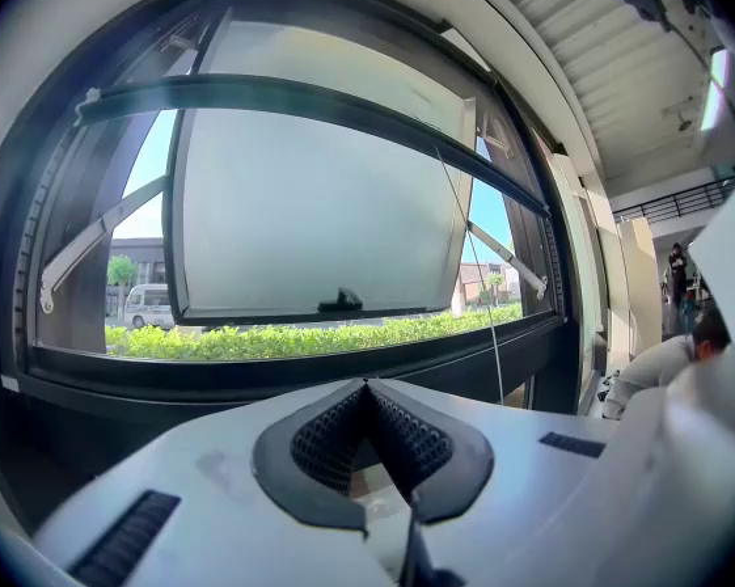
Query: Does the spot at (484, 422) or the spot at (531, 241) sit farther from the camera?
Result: the spot at (531, 241)
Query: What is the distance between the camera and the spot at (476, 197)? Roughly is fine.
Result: approx. 55cm
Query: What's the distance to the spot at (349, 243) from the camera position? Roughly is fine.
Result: approx. 49cm
